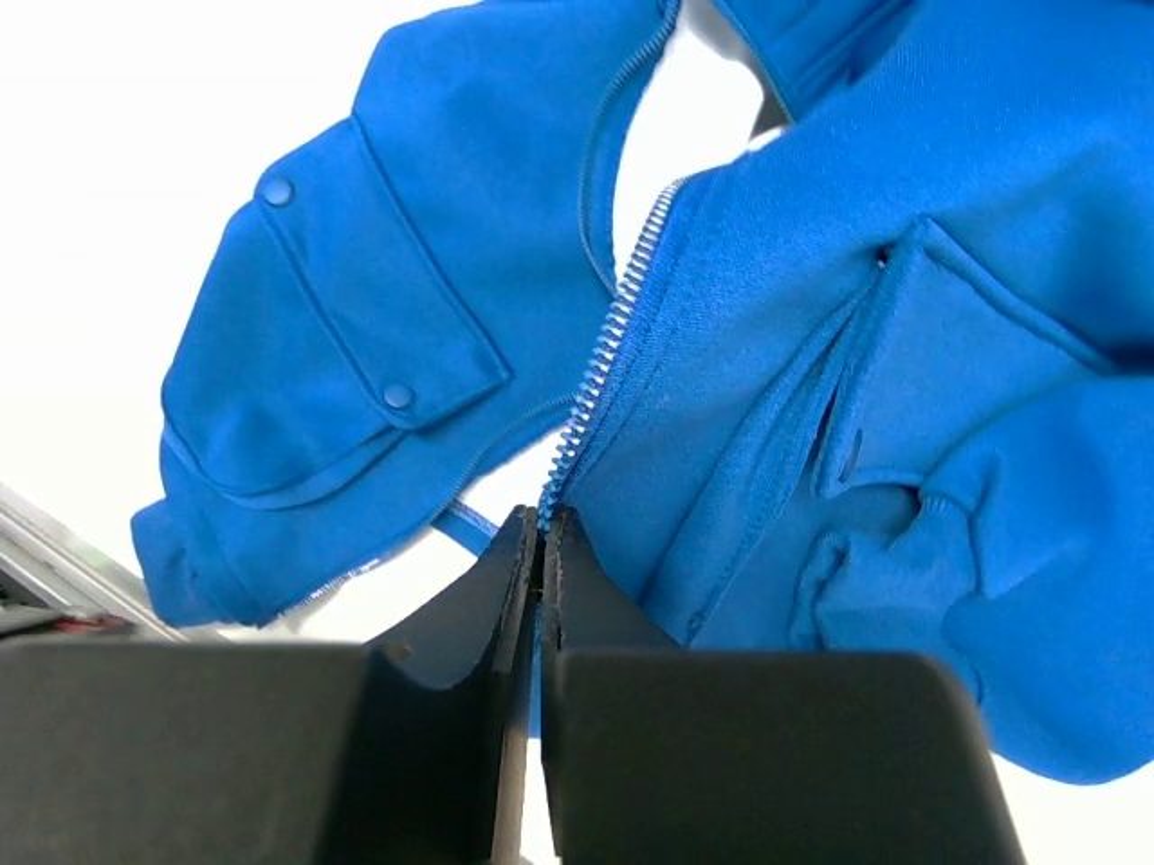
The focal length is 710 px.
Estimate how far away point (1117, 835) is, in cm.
31.5
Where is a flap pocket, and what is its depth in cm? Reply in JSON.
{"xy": [330, 343], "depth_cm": 37.8}
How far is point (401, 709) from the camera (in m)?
0.040
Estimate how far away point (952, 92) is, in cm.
18.4
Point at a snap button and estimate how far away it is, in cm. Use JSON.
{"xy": [399, 395], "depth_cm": 36.8}
